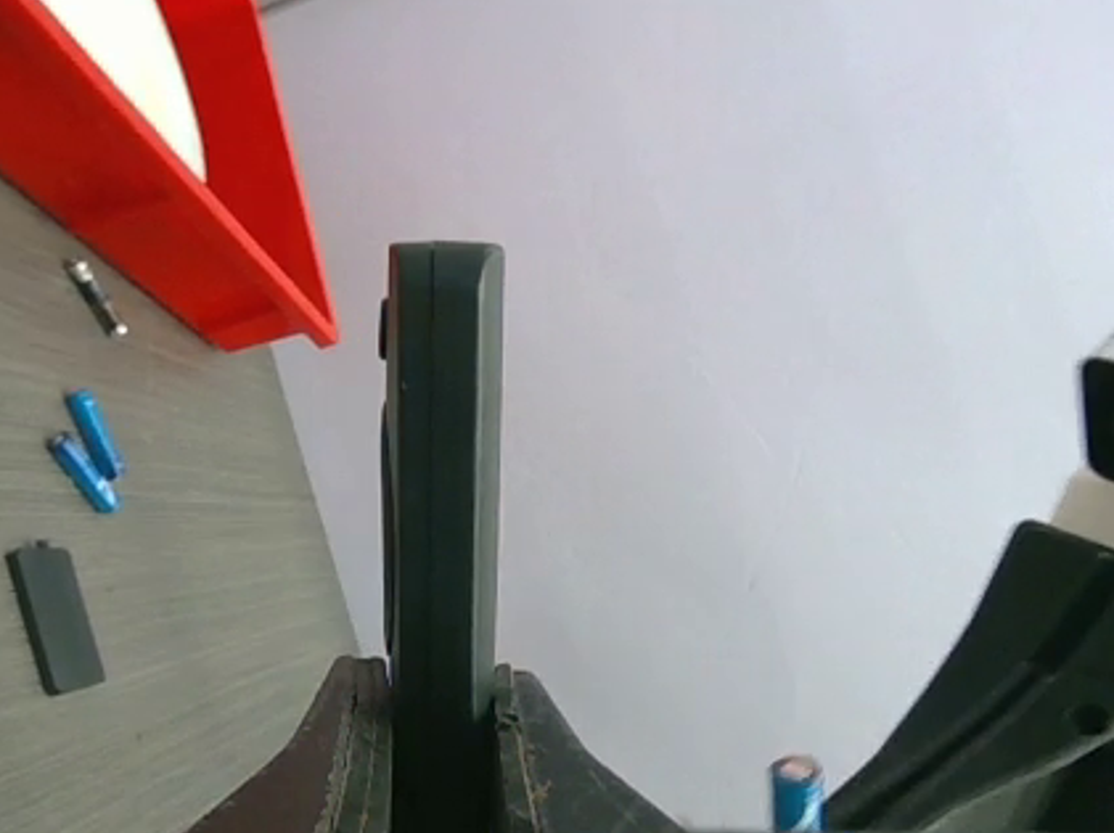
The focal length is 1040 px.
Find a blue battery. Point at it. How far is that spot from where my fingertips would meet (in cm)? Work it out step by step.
Where the fingertips would meet: at (441, 688), depth ≈ 14.9 cm
Blue battery: at (67, 450), depth ≈ 43.9 cm
Ahead = object depth − fingertip depth = 43.9 − 14.9 = 29.0 cm
Right of the fingertips ≈ -16.5 cm
Down from the fingertips ≈ -6.5 cm
Distance = √(ahead² + right² + down²) = √(29.0² + (-16.5)² + (-6.5)²) = 34.0 cm
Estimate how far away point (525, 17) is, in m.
0.83
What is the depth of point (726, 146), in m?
0.81
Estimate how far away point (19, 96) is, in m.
0.41
